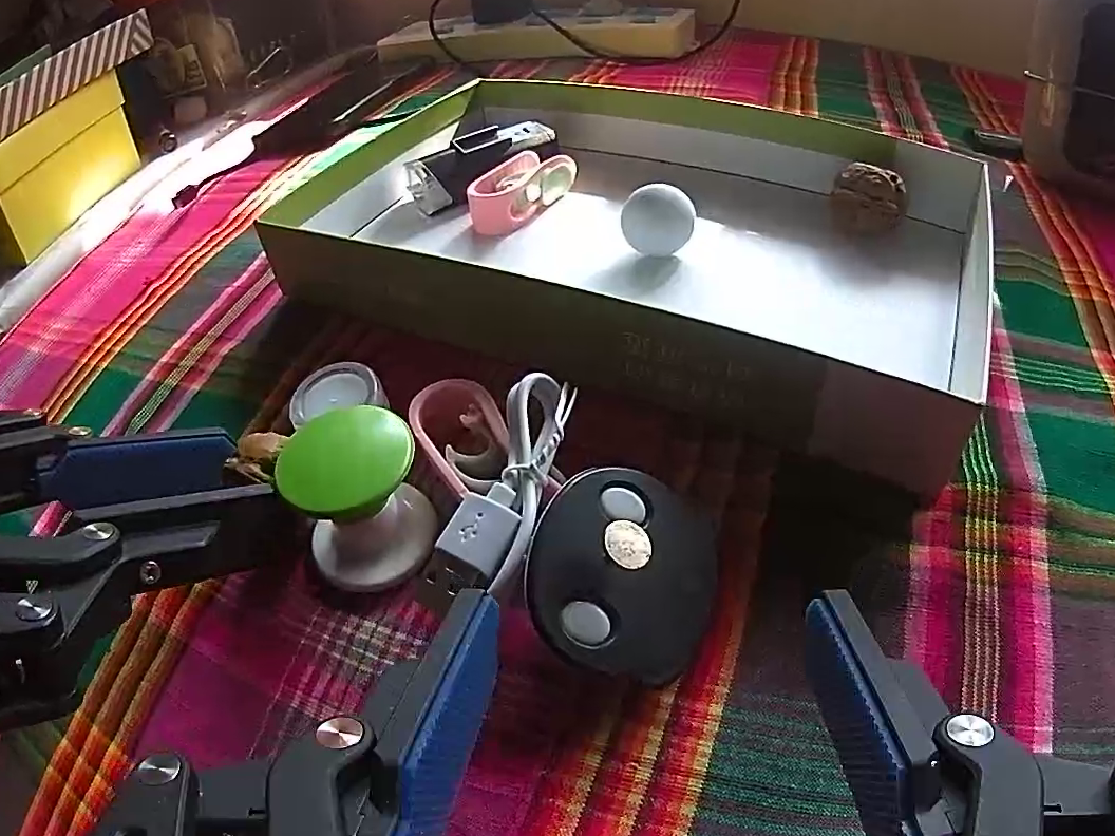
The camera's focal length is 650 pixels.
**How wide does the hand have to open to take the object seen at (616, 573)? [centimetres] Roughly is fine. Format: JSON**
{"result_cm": 4}

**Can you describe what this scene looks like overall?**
A shallow open box with a pale interior sits on a colourful striped and plaid cloth, holding a white ball, a brown walnut-like object, a pink looped item and a dark object with clear parts. In front of it lie more small items, including a bundled white USB cable, a rounded black object and a green-topped piece with a white base. Black gripper jaws with blue pads reach in from the bottom, and another similar gripper is at the left.

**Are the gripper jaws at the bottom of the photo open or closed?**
Open

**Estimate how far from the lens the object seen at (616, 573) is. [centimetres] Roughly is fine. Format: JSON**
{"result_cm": 13}

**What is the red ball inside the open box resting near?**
The ball is white, not red; it's near a pink looped item.

